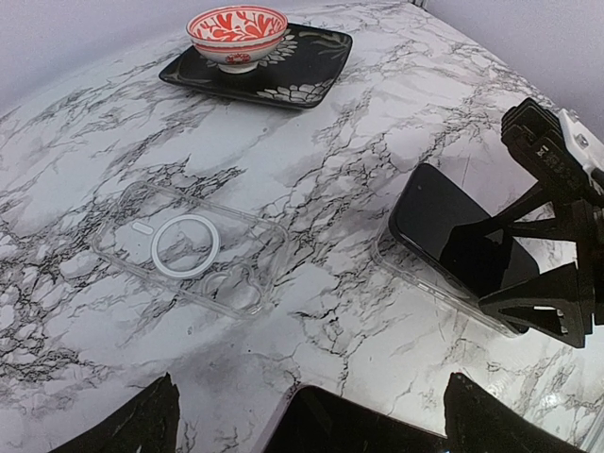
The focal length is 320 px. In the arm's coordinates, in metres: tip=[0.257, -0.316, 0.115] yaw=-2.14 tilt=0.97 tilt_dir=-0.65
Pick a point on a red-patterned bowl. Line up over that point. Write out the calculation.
Red-patterned bowl: at (240, 47)
Spot straight below the gripper: (294, 400)
Gap right in the image ≈ -0.063 m
Gap up in the image ≈ 0.302 m
Image right, in the arm's axes = (cos(yaw), sin(yaw)) = (cos(-2.14), sin(-2.14)) = (-0.539, -0.842)
Image up, in the arm's axes = (-sin(yaw), cos(yaw)) = (0.842, -0.539)
Move = gap right · image right + gap up · image up = -0.063 · (-0.539, -0.842) + 0.302 · (0.842, -0.539) = (0.288, -0.110) m
New position = tip + move = (0.257, -0.316) + (0.288, -0.110) = (0.545, -0.426) m
Distance to move = √(0.288² + (-0.110)²) = 0.308 m
Lined up already (within 0.02 m)? 0.308 ≥ 0.02, so no
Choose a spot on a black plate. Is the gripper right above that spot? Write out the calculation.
Black plate: at (294, 77)
Spot straight below the gripper: (294, 400)
Gap right in the image ≈ -0.004 m
Gap up in the image ≈ 0.324 m
Image right, in the arm's axes = (cos(yaw), sin(yaw)) = (cos(-2.14), sin(-2.14)) = (-0.539, -0.842)
Image up, in the arm's axes = (-sin(yaw), cos(yaw)) = (0.842, -0.539)
Move = gap right · image right + gap up · image up = -0.004 · (-0.539, -0.842) + 0.324 · (0.842, -0.539) = (0.275, -0.171) m
New position = tip + move = (0.257, -0.316) + (0.275, -0.171) = (0.532, -0.487) m
Distance to move = √(0.275² + (-0.171)²) = 0.324 m
Lined up (within 0.02 m)? 0.324 ≥ 0.02, so no
